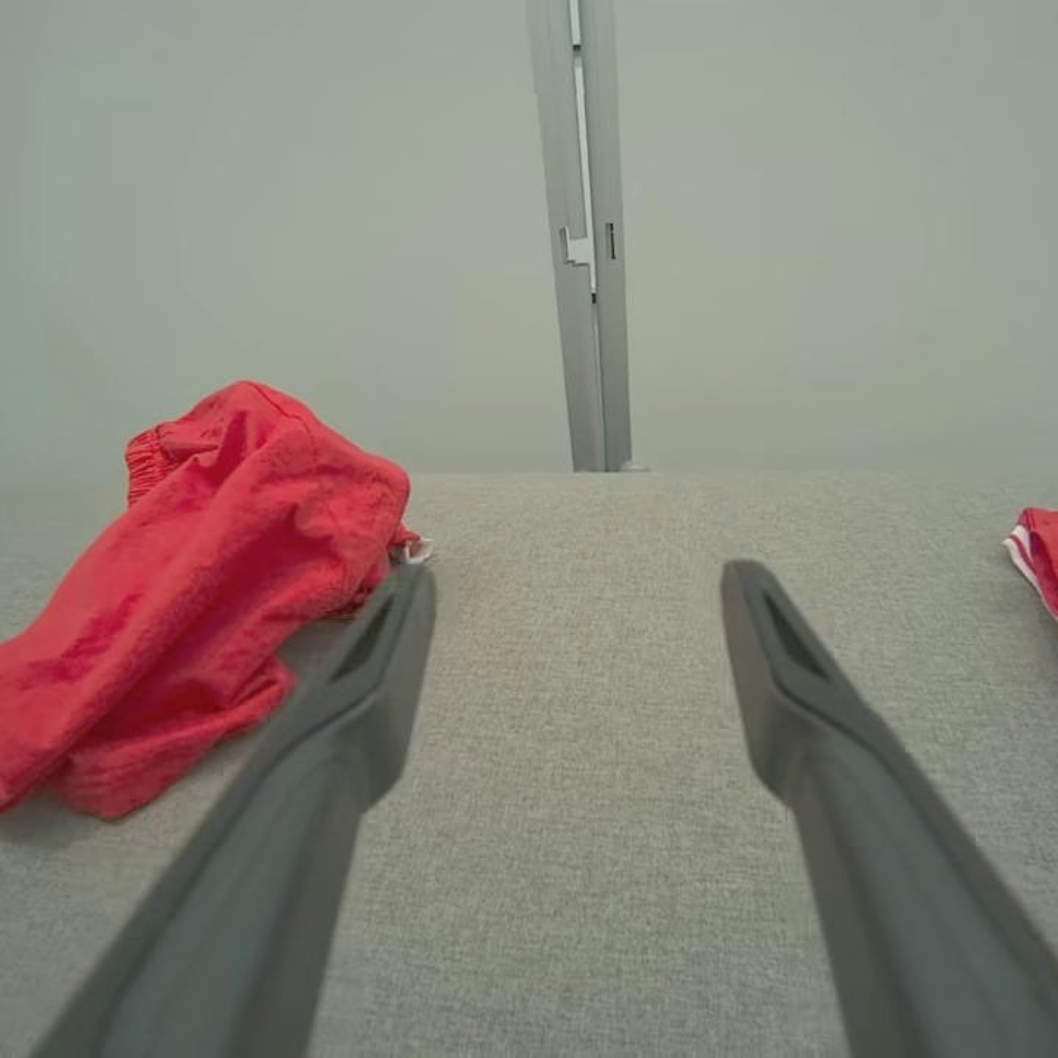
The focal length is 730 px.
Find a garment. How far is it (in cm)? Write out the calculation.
Location: (249, 545)
Endpoints: (1, 810), (328, 429)
Size in the image = √((328 − 1)² + (810 − 429)²) = 502 px
Actual size ≈ 18.6 cm
Depth = focal length × actual size ÷ size in the image = 730 × 18.6 ÷ 502 = 27.0 cm
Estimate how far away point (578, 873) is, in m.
0.234
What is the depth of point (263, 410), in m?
0.317
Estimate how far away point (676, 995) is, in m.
0.201
